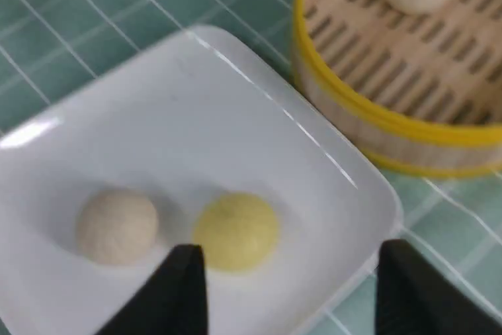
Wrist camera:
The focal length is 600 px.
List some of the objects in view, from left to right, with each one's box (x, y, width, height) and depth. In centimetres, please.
1. beige ball: [76, 190, 82, 75]; 37.1 cm
2. yellow ball: [193, 193, 87, 79]; 36.1 cm

